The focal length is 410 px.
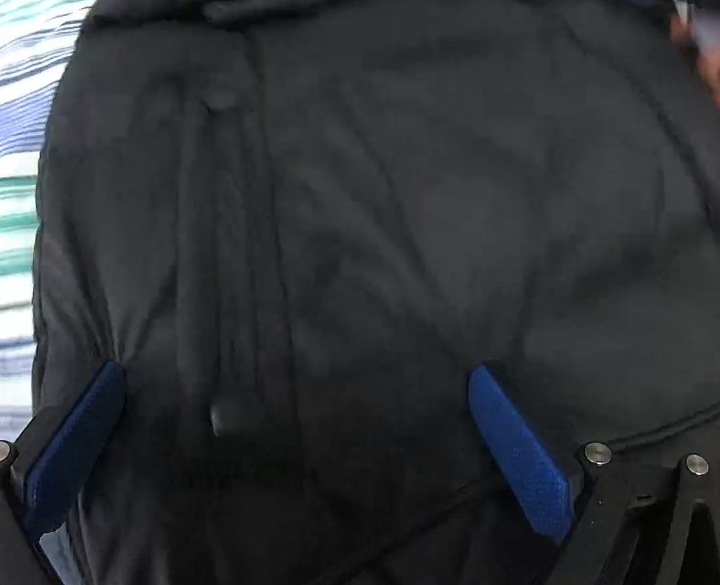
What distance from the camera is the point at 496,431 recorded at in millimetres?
95

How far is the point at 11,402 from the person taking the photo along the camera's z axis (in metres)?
0.11

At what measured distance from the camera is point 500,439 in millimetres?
93

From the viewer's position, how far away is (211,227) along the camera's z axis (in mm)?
125

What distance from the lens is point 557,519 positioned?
6.4 centimetres

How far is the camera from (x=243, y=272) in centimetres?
12.2

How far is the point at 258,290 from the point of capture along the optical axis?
12.2 centimetres

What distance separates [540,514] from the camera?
70 mm
